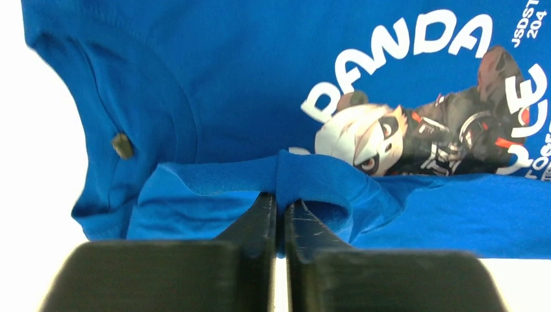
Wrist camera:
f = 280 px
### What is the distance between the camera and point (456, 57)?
I'd estimate 20.6 centimeters.

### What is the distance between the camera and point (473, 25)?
I'd estimate 19.6 centimeters.

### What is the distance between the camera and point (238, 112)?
I'd estimate 21.3 centimeters.

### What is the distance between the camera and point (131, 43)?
I'd estimate 18.6 centimeters.

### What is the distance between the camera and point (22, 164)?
I'd estimate 21.9 centimeters.

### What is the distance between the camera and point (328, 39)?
I'd estimate 19.4 centimeters.

